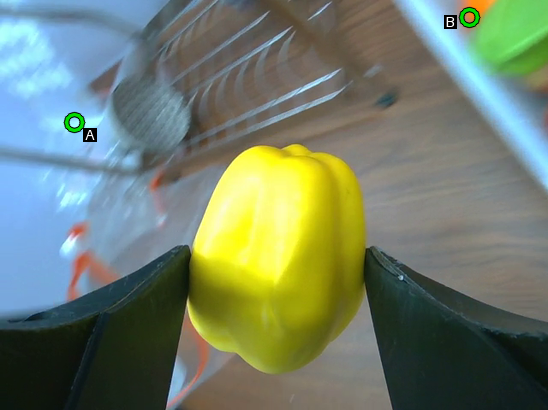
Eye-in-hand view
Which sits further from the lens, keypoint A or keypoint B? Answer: Keypoint A
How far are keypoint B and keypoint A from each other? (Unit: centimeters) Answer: About 71.3 cm
